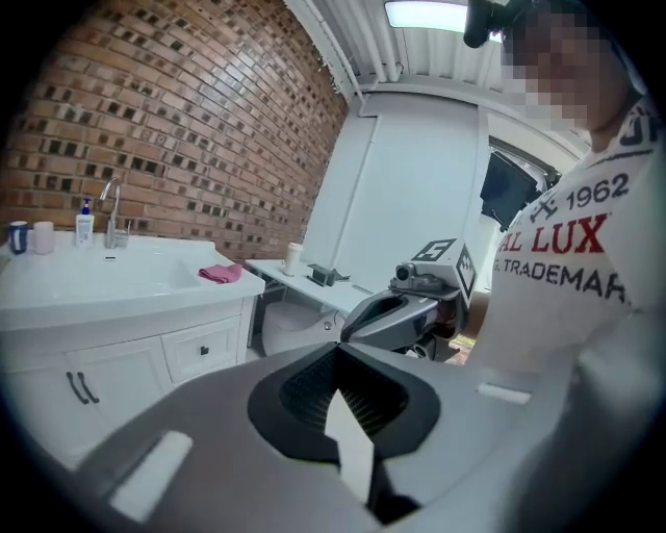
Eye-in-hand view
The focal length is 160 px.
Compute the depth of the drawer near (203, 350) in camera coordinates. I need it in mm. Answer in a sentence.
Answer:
The estimated depth of the drawer near (203, 350) from the camera is 417 mm.
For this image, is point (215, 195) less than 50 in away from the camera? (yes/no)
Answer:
Yes
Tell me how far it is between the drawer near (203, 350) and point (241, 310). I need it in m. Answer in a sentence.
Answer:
The estimated distance from point (241, 310) to the drawer near (203, 350) is 0.207 m.
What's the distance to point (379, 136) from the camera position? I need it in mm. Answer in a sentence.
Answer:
The estimated depth of point (379, 136) from the camera is 1402 mm.
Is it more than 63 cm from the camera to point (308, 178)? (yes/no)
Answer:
Yes
